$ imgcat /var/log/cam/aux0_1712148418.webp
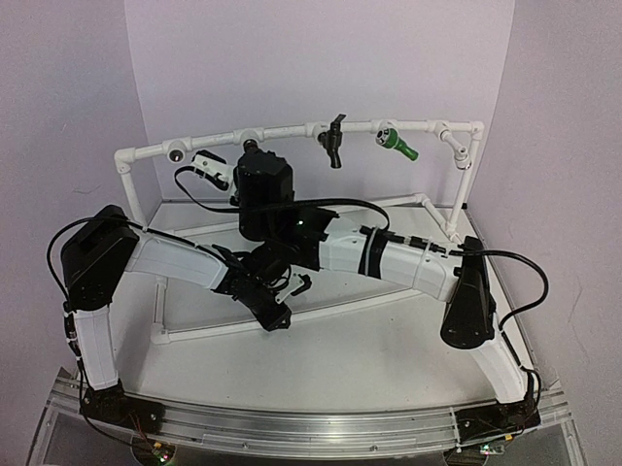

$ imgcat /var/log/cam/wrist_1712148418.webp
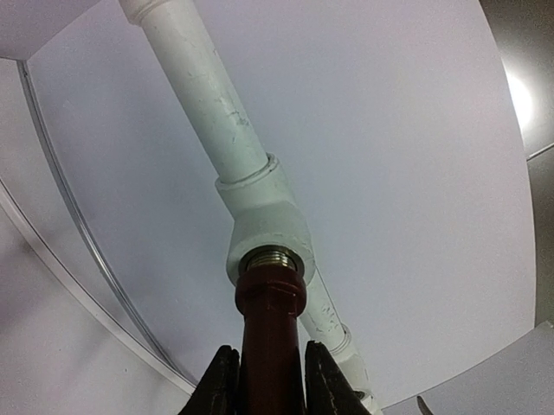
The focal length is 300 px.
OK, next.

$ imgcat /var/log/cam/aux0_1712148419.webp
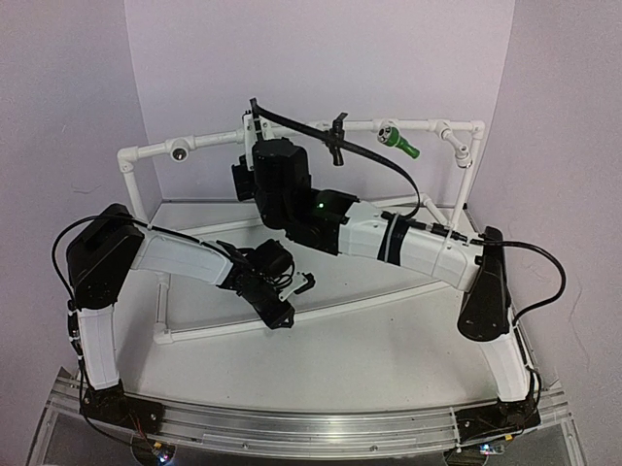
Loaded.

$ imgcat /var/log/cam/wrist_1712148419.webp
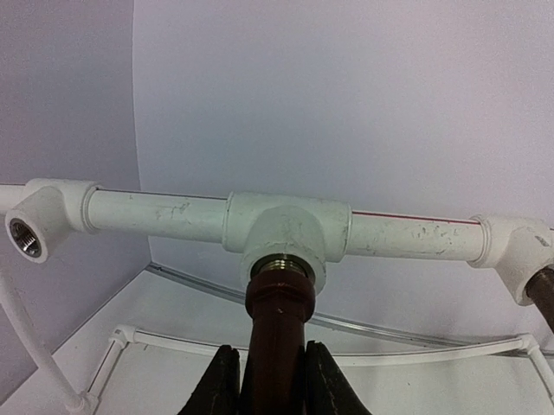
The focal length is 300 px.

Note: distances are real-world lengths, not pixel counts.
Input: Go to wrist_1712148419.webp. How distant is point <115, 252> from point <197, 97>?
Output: 15.4 inches
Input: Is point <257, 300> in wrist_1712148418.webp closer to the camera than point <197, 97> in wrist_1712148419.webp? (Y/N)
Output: Y
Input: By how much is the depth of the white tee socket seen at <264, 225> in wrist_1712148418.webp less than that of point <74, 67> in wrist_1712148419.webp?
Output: 10.9 inches
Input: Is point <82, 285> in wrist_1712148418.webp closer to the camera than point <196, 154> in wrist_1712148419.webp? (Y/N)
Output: Y
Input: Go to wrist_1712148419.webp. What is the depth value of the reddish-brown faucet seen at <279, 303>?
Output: 3.9 inches
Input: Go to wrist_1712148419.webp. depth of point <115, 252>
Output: 24.3 inches
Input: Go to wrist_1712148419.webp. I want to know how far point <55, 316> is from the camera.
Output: 17.9 inches
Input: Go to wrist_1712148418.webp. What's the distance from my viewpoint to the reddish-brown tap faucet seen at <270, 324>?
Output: 3.6 inches
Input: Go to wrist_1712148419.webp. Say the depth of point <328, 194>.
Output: 20.4 inches
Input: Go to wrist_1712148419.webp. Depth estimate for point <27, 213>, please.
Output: 5.1 inches
